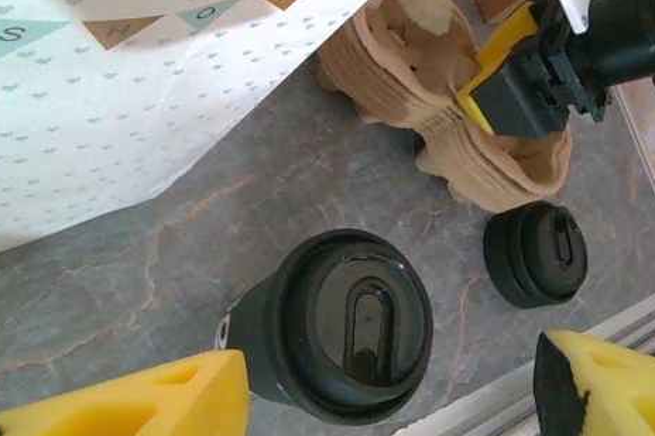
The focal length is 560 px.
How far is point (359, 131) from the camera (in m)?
0.45
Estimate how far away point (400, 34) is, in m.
0.44
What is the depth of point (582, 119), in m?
0.65
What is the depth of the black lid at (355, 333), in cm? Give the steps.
Real size ≈ 8.4 cm
Endpoints: (355, 232), (355, 418)
Size in pixels = 418 − 232 = 186 px
Distance from the camera = focal length × real size ÷ size in pixels = 560 × 8.4 ÷ 186 = 25.3 cm
